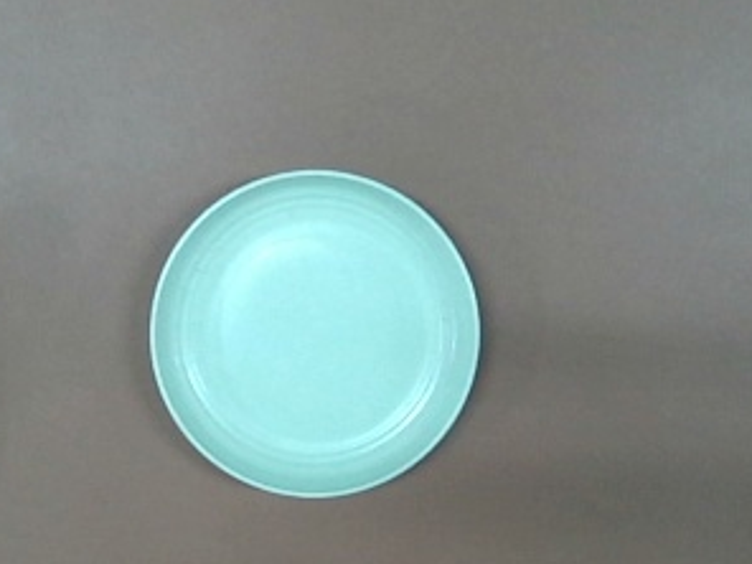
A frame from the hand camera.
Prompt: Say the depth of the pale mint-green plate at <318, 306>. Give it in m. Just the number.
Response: 0.606

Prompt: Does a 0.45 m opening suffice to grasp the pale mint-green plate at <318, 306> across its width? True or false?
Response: true

